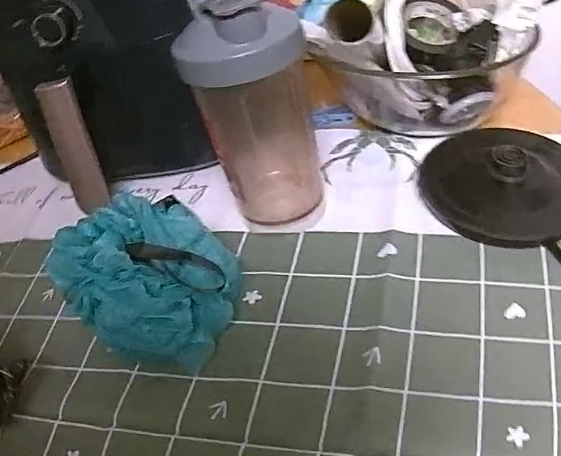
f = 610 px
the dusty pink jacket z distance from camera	can't see any dusty pink jacket
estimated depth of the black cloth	no black cloth in this image
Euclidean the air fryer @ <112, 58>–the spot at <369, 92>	213 mm
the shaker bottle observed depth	398 mm
